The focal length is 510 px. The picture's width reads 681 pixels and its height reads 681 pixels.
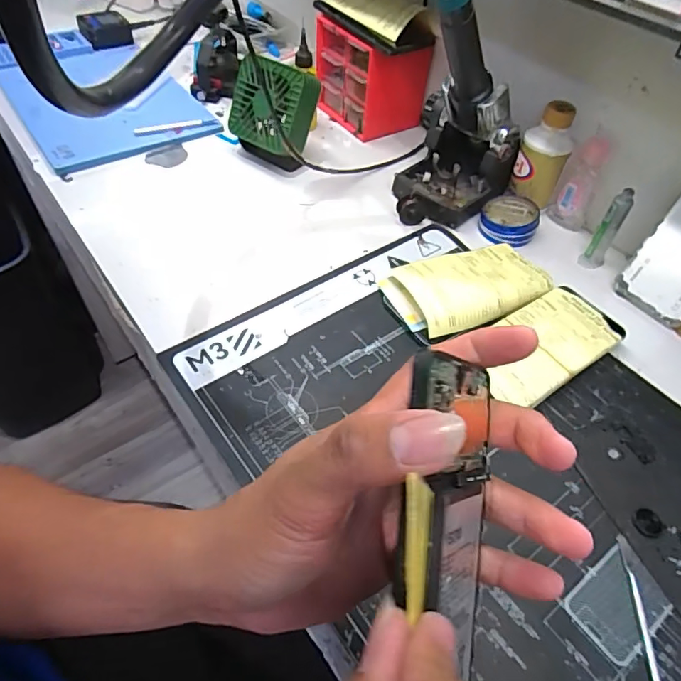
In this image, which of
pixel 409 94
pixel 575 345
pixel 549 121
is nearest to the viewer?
pixel 575 345

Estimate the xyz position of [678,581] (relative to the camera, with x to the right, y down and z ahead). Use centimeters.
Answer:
(22.6, 16.1, 33.7)

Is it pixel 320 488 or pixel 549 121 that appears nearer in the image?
pixel 320 488

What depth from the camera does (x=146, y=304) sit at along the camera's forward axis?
0.64 metres

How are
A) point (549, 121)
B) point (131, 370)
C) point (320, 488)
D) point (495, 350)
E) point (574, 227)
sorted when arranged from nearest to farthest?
point (320, 488), point (495, 350), point (549, 121), point (574, 227), point (131, 370)

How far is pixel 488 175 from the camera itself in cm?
57.3

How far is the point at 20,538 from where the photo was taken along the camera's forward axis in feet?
0.85

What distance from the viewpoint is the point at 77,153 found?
2.004 feet

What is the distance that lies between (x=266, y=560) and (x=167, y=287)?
51.7cm

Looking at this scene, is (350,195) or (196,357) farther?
(350,195)

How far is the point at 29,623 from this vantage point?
0.863 ft

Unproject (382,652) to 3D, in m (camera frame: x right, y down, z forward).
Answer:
(0.012, 0.088, 0.142)

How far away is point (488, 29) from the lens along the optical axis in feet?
1.81

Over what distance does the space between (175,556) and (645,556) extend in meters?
0.32

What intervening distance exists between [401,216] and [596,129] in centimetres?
21.7

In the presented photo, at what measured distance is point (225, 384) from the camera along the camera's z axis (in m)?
0.42

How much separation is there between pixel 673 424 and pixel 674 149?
0.863 feet

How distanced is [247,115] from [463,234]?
0.29 m

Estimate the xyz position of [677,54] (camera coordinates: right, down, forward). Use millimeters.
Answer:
(290, -247, 435)

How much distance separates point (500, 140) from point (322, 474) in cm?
49.0

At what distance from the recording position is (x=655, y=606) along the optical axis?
328 mm

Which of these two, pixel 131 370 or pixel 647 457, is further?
pixel 131 370

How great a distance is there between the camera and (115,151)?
62.7 centimetres
